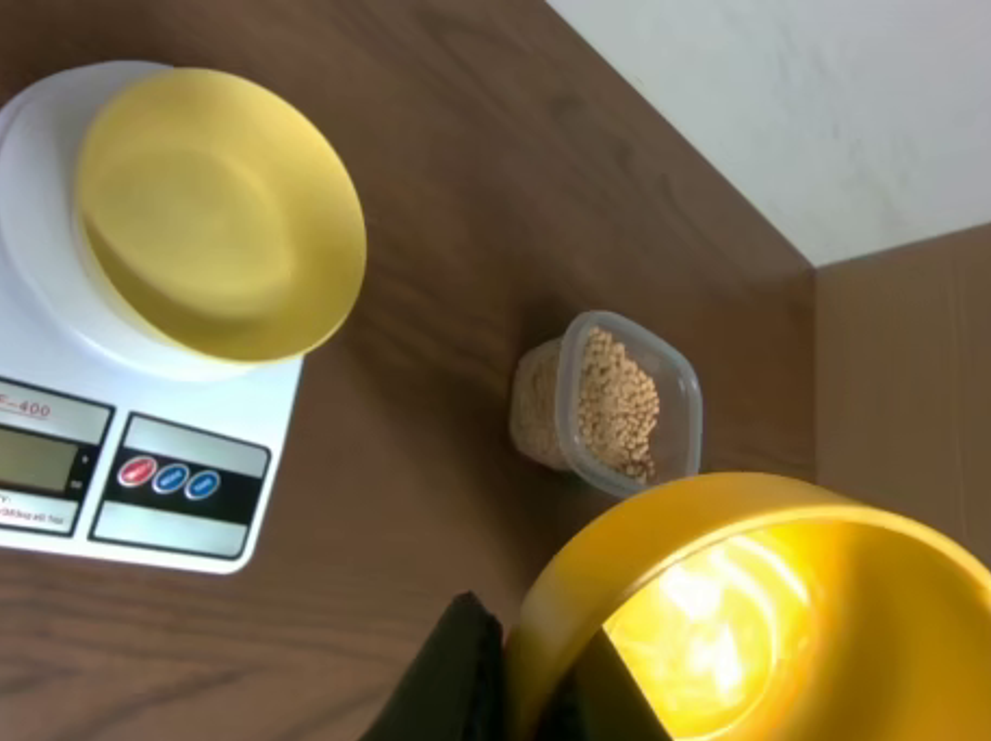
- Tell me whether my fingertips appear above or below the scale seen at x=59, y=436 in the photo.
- Below
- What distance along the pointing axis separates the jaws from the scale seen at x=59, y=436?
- Approx. 17.2 centimeters
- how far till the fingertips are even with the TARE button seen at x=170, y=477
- Approx. 19.1 centimeters
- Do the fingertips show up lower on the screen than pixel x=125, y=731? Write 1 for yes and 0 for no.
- 0
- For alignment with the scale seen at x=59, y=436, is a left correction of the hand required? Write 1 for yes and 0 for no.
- 1
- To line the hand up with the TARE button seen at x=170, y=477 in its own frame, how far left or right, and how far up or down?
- Left by 15.8 centimeters, down by 9.9 centimeters
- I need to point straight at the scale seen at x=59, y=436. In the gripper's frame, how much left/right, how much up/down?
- Left by 18.7 centimeters, down by 6.8 centimeters
